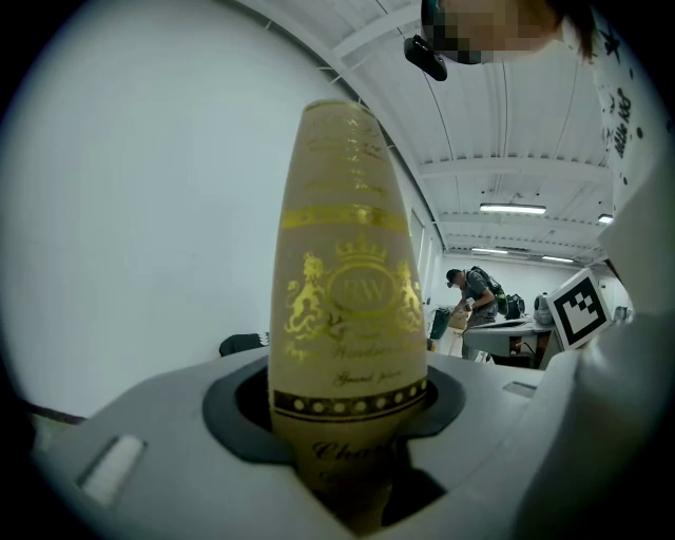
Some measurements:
Operator: What is the depth separation between pixel <227, 277> and pixel <417, 182>, the farther of the two in m?
Robot: ~1.585 m.
Operator: Find the distance between pixel <277, 137> and the camera. I need it in m.
Robot: ~0.742 m.
Operator: From where this photo was taken, how far away is pixel <384, 171> in m?
Robot: ~0.080 m.
Operator: What's the camera's distance to pixel <462, 213> in m?
Robot: ~3.025 m.
Operator: please estimate depth for pixel <420, 172>
I need it in m.
Robot: ~2.028 m.
